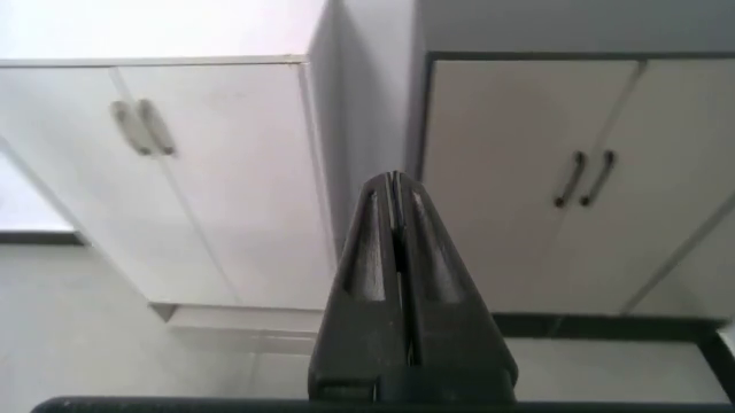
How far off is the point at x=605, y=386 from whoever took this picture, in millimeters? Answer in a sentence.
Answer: From the lens, the point at x=605, y=386 is about 1011 mm away.
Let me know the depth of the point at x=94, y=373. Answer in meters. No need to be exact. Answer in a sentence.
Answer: The estimated depth of the point at x=94, y=373 from the camera is 1.04 m.
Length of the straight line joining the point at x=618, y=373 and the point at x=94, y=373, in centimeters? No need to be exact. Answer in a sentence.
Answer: The direct distance between the point at x=618, y=373 and the point at x=94, y=373 works out to 145 cm.
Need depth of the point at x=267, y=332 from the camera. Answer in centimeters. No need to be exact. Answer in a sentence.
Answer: The point at x=267, y=332 has a depth from the camera of 111 cm.
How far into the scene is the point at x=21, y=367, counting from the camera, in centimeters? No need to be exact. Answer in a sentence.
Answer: The point at x=21, y=367 is at a depth of 105 cm.
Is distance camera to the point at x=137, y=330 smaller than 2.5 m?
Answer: yes
